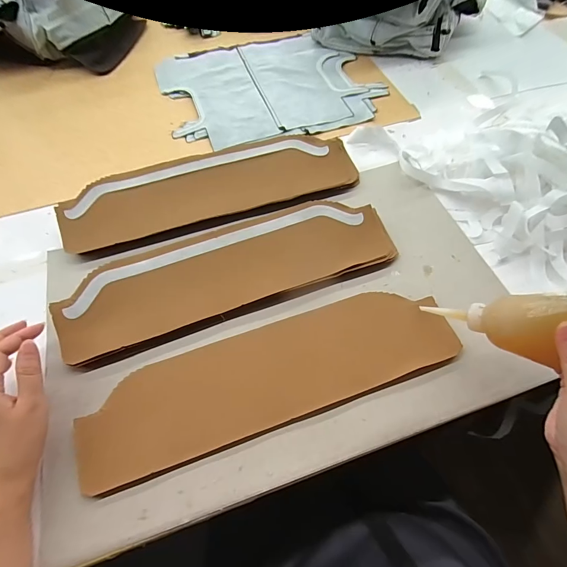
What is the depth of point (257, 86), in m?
0.626
